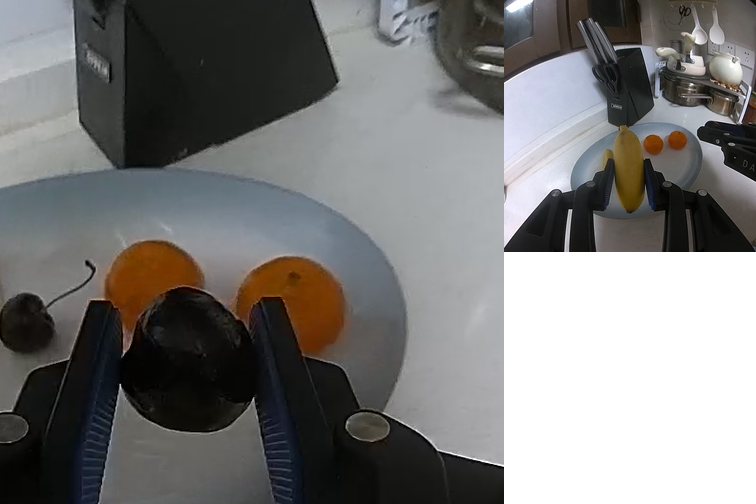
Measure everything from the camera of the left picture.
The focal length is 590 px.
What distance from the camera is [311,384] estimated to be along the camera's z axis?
0.094 metres

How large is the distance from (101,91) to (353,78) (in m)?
0.203

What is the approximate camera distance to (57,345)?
275 mm

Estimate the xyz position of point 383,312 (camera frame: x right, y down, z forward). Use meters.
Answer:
(0.060, 0.028, 0.264)

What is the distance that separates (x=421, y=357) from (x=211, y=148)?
0.199 m

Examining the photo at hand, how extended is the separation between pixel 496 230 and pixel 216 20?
20.5 centimetres

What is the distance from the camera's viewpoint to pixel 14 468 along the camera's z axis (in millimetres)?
71

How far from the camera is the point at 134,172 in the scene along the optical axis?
12.96 inches

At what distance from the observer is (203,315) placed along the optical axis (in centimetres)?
11.2

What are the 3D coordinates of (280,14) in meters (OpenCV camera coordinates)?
(0.020, -0.146, 0.345)

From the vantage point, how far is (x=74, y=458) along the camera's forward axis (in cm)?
7.5

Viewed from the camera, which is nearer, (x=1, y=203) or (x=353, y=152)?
(x=1, y=203)

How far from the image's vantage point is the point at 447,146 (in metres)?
0.381

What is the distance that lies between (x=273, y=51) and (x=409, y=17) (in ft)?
0.552

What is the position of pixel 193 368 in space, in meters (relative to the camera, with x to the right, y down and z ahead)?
(-0.010, 0.022, 0.107)

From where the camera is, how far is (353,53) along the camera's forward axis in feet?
1.554

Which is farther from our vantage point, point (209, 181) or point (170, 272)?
point (209, 181)

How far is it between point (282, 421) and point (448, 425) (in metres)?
0.186

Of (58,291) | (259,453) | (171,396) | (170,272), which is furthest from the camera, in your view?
(58,291)

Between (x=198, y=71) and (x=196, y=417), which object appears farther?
(x=198, y=71)

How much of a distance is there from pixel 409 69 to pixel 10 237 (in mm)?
332

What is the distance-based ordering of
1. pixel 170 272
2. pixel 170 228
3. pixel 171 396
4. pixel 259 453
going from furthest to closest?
pixel 170 228
pixel 170 272
pixel 259 453
pixel 171 396

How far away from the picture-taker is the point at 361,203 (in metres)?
0.345
